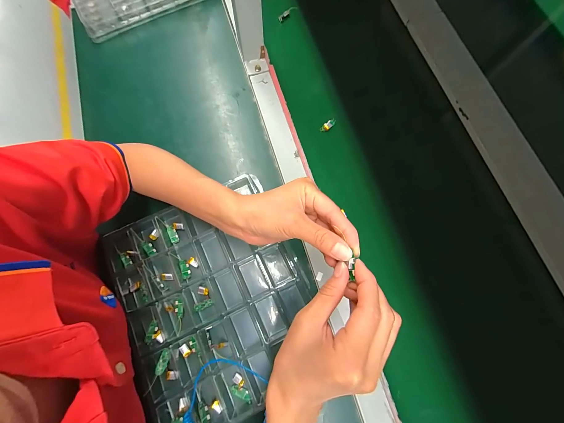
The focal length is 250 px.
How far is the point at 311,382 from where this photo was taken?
18.0 centimetres

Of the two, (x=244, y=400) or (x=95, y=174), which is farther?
(x=244, y=400)

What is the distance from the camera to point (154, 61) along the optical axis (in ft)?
1.542

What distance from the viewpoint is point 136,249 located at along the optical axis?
0.361 metres

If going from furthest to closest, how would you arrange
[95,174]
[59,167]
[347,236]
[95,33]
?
[95,33]
[95,174]
[59,167]
[347,236]

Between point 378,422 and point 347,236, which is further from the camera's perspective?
point 378,422

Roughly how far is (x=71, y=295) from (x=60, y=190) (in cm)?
10.2

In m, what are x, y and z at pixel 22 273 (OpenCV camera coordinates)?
(-0.188, 0.045, 0.179)

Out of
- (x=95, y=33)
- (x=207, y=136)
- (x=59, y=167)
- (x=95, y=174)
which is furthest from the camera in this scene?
(x=95, y=33)

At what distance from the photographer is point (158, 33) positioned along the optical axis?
0.495 meters

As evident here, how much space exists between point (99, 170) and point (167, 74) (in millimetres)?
284

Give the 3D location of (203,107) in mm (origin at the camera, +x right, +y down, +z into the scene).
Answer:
(-140, -185, 438)

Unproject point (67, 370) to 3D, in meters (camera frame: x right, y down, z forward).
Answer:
(-0.163, 0.121, 0.188)

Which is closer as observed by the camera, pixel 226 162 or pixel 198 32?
pixel 226 162

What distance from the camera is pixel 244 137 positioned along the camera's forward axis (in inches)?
16.73

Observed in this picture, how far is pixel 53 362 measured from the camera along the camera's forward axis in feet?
0.593

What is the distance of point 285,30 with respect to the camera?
1.654ft

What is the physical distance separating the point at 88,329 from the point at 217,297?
0.169m

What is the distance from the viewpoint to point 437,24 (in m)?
0.524

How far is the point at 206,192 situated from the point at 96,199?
0.130m

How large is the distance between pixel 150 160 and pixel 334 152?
29.6cm

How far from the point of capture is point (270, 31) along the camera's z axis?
0.513 m

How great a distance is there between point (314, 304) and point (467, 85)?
65.8cm
